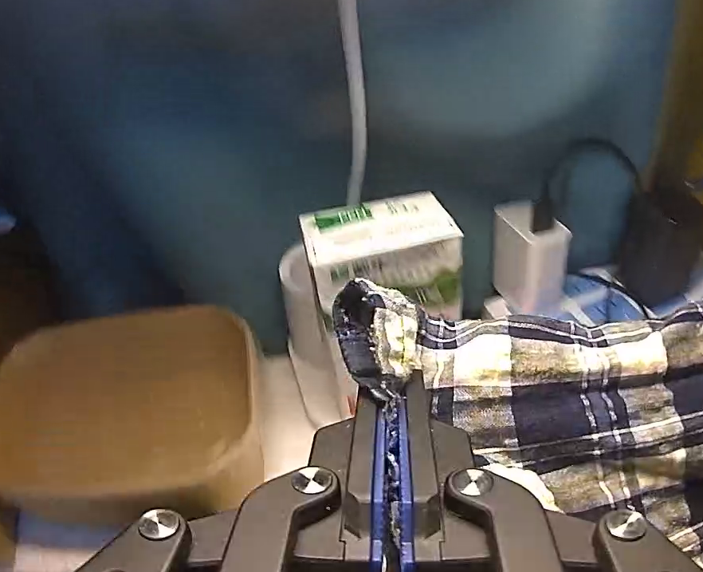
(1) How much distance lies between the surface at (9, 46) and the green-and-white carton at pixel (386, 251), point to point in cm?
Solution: 20.5
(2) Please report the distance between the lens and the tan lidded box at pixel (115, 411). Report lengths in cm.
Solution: 21.6
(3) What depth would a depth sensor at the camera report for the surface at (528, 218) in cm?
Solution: 25.6
